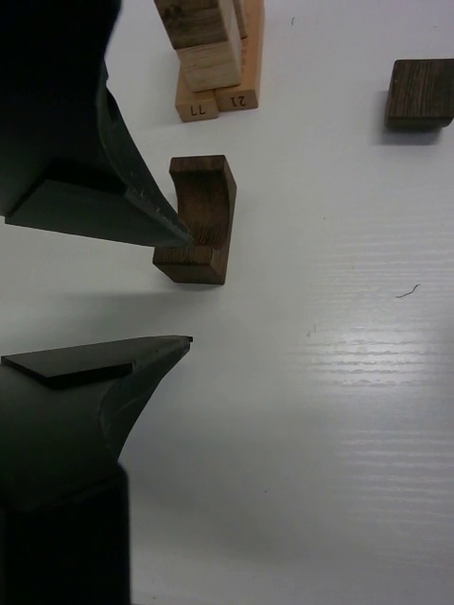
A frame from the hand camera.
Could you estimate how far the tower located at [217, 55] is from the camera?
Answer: 19.3 cm
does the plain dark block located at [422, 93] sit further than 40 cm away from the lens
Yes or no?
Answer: No
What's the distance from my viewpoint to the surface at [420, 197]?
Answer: 18.5 cm
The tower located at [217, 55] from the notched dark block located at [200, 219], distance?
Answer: 8.6 cm
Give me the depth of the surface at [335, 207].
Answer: 19.4 cm
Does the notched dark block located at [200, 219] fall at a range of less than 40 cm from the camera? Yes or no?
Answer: Yes
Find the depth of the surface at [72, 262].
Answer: 22.4 cm
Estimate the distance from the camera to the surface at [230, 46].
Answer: 18.8 cm
